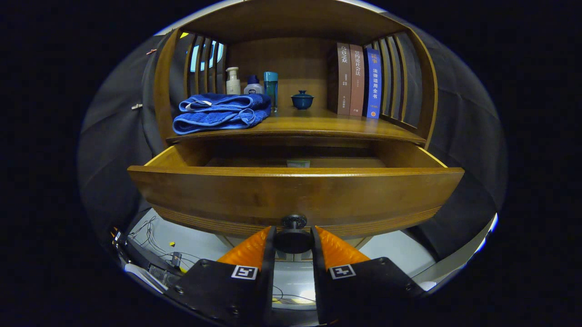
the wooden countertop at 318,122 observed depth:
10.5 inches
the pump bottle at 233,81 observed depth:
13.3 inches
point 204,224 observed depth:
5.8 inches
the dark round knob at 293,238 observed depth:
4.5 inches
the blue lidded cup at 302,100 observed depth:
15.1 inches
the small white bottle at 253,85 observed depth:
14.3 inches
